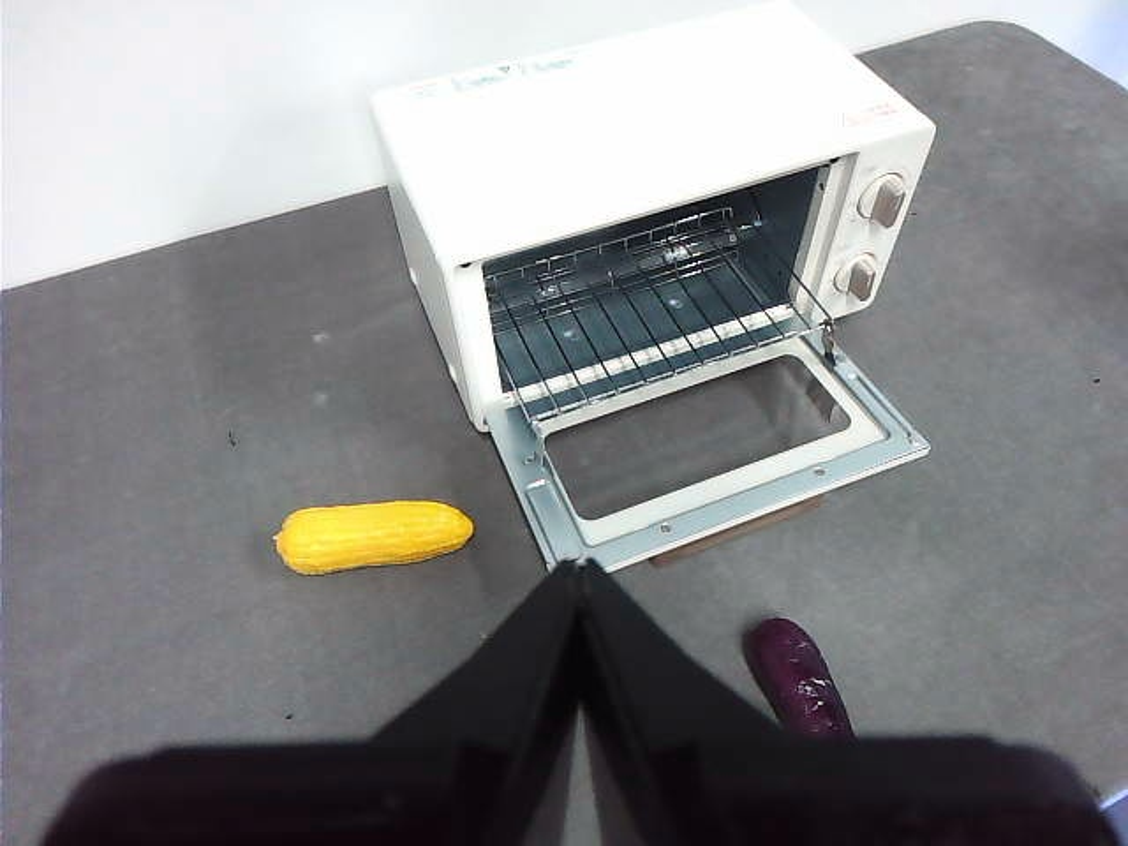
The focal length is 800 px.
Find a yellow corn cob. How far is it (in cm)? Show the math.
Pixel: (330, 538)
Edge pixels: (275, 544), (472, 528)
Size in pixels = sqrt((472 - 275)^2 + (544 - 528)^2) = 198 px
True size: about 13.7 cm
Depth = focal length * true size / size in pixels = 800 * 13.7 / 198 = 55.4 cm
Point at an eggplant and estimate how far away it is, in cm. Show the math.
Pixel: (785, 661)
Edge pixels: (768, 699), (827, 669)
Size in pixels = sqrt((827 - 768)^2 + (699 - 669)^2) = 66 px
True size: about 4.1 cm
Depth = focal length * true size / size in pixels = 800 * 4.1 / 66 = 49.7 cm
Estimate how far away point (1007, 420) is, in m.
0.652
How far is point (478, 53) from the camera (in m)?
0.805
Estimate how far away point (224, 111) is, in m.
0.751
